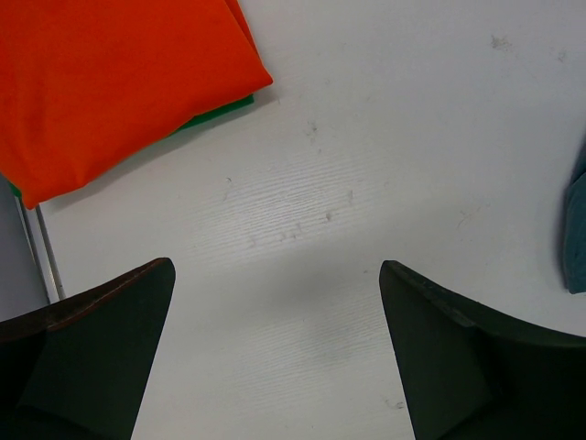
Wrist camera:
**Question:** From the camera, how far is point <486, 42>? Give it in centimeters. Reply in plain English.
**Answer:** Point <486, 42> appears at a camera distance of 33.6 cm.

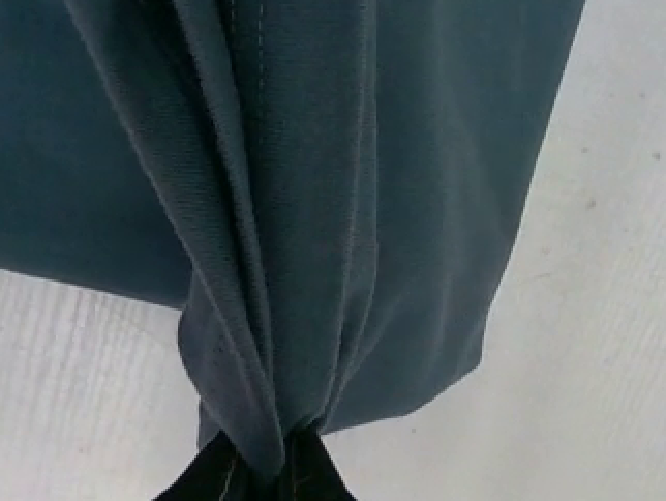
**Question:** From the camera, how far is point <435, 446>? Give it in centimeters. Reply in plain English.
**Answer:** Point <435, 446> appears at a camera distance of 27.6 cm.

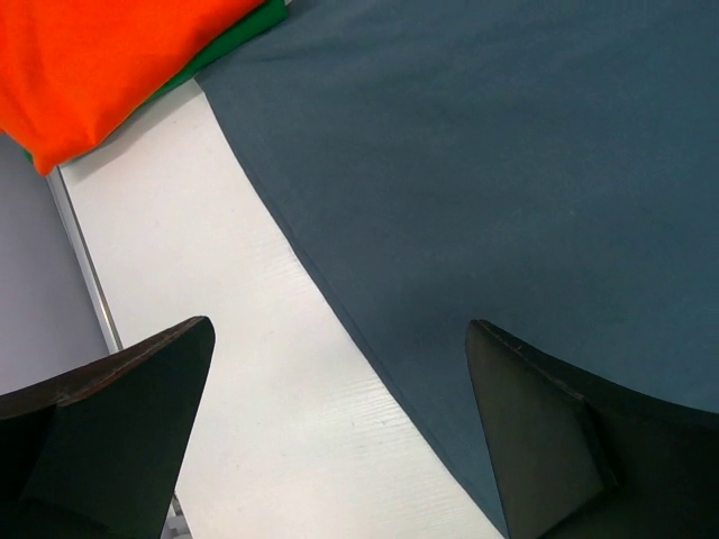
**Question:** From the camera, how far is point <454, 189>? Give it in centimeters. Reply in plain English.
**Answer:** Point <454, 189> appears at a camera distance of 31.4 cm.

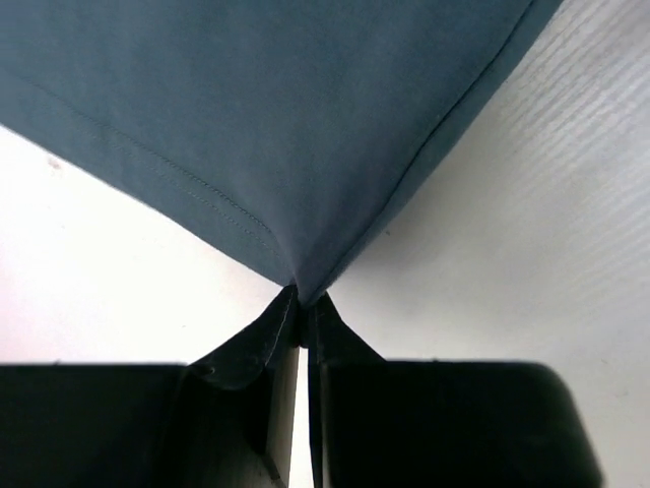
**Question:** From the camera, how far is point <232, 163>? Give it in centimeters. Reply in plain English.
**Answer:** Point <232, 163> appears at a camera distance of 14.7 cm.

